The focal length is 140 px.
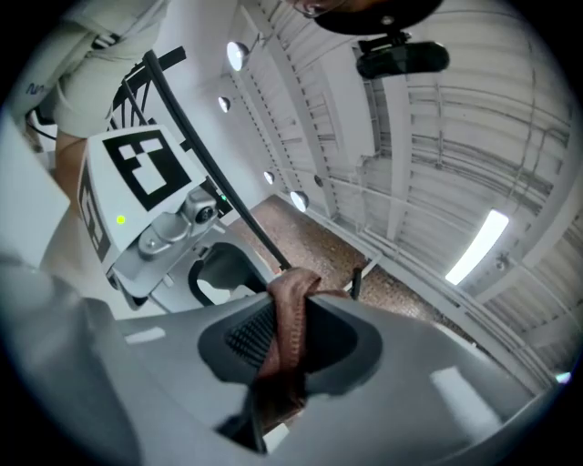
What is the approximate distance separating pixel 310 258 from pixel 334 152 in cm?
250.3

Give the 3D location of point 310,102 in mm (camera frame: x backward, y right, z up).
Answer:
(-2123, 333, 2445)

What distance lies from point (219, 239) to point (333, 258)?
3222mm

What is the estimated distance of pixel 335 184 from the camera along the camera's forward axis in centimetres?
323.2

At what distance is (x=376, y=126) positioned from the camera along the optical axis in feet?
4.67

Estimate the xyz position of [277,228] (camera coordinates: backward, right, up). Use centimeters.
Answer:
(-474.8, -54.8, -5.5)

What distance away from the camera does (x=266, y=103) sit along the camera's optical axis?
3.21 m

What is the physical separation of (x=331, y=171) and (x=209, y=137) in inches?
190.35

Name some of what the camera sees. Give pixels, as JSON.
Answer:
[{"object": "cloth", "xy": [287, 331]}]

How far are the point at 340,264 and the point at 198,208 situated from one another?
315.7 cm

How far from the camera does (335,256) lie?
3111 millimetres

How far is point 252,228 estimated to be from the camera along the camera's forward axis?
3.684 ft

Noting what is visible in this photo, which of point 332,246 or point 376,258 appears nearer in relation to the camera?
point 376,258

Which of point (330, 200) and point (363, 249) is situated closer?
point (363, 249)

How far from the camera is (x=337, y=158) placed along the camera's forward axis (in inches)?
105.40

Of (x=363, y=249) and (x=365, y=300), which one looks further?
(x=363, y=249)

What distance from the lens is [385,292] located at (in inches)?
82.56

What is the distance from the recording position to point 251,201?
248.42 inches
